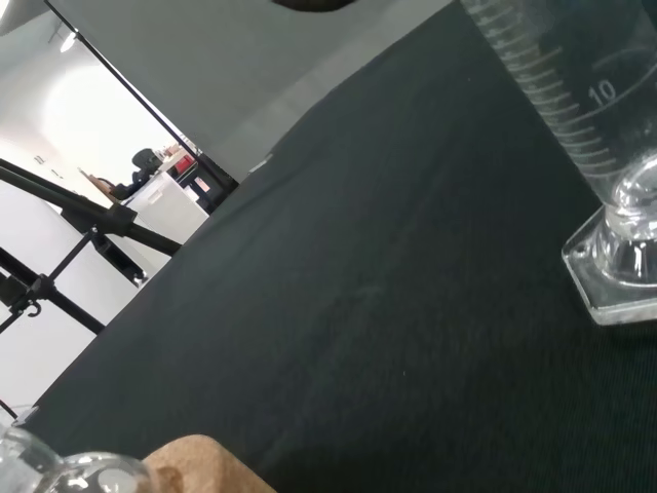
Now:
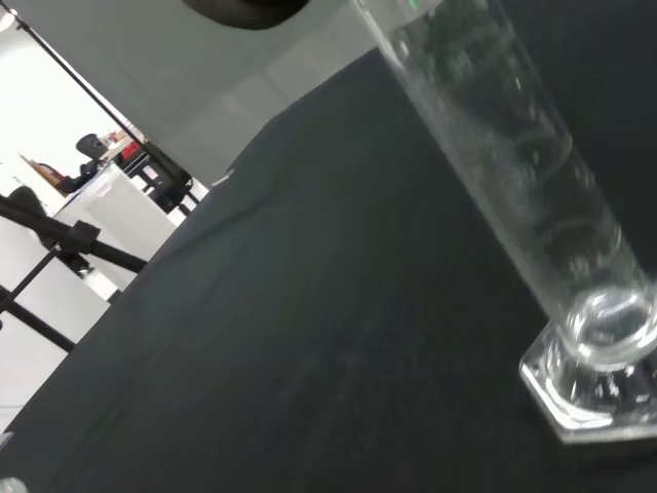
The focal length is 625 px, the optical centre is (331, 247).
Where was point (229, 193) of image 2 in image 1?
[266, 173]
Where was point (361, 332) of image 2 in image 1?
[385, 263]
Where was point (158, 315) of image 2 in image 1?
[186, 286]
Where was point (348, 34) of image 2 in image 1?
[395, 33]
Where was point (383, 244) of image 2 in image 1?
[414, 182]
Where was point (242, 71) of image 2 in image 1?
[289, 74]
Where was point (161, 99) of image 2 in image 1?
[210, 104]
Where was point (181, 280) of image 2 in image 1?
[211, 253]
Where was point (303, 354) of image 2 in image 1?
[322, 294]
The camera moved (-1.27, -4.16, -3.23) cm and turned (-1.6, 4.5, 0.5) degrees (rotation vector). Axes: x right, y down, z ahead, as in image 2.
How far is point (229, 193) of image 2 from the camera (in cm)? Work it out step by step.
Match in image 1: (266, 173)
Lens distortion: small
Without the rotation = (266, 173) rotated by (1.6, -4.5, -0.5) degrees = (215, 155)
Disparity in y = 155 − 193 = -38 px
Pixels from centre = 155 − 247 = -92 px
Depth = (focal length × move down − pixels from centre × move ahead) / disparity = (625 × (-4.16) − (-92) × (-3.23)) / (-38) = (-2600 − 297.16) / (-38) = -2897.16 / (-38) = 76.2 cm
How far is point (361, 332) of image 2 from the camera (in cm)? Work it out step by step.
Match in image 1: (385, 263)
Lens distortion: small
Without the rotation = (385, 263) rotated by (1.6, -4.5, -0.5) degrees = (336, 245)
Disparity in y = 245 − 332 = -87 px
Pixels from centre = 245 − 247 = -2 px
Depth = (focal length × move down − pixels from centre × move ahead) / disparity = (625 × (-4.16) − (-2) × (-3.23)) / (-87) = (-2600 − 6.46) / (-87) = -2606.46 / (-87) = 30.0 cm
